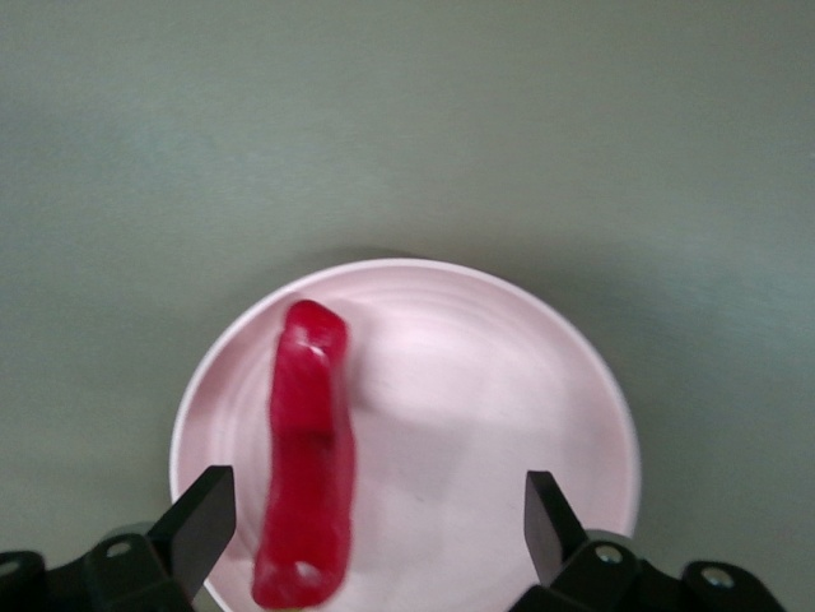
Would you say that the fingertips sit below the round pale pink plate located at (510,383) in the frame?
yes
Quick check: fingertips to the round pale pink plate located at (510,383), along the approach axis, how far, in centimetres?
6.2 centimetres
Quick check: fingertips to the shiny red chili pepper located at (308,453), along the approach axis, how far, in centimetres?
2.6 centimetres
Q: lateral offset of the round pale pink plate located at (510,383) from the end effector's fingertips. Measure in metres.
right by 0.055 metres
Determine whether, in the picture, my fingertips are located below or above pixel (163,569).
above
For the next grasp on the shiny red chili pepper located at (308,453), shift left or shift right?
left
